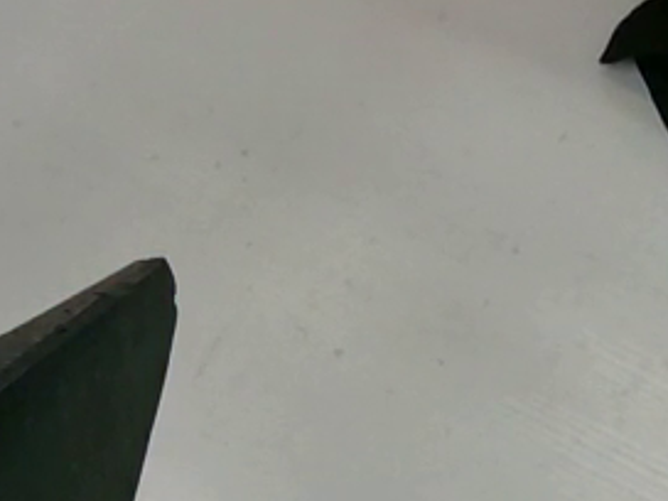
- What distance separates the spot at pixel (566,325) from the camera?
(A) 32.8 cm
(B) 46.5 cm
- B
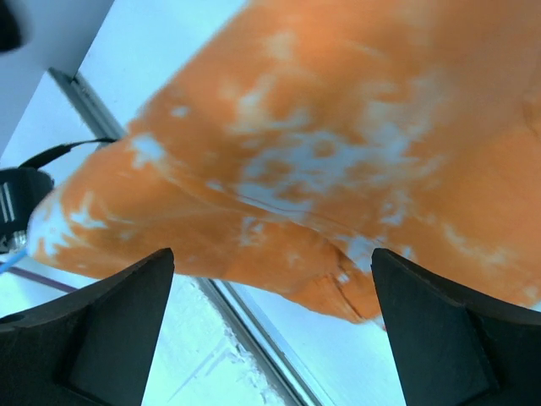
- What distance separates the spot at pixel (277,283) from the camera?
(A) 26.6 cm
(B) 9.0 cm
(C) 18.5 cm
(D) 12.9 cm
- A
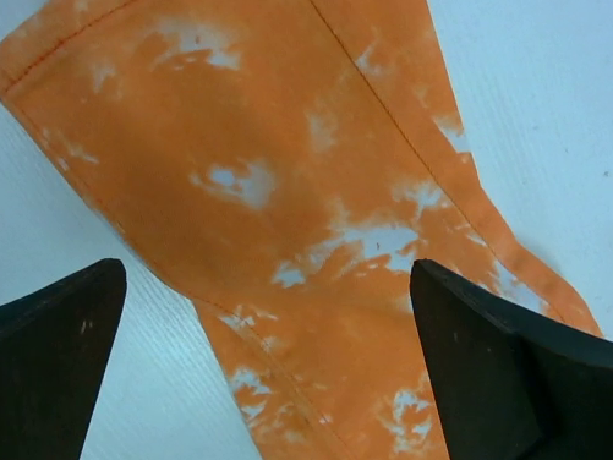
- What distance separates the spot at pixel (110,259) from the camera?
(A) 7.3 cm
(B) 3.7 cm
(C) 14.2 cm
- C
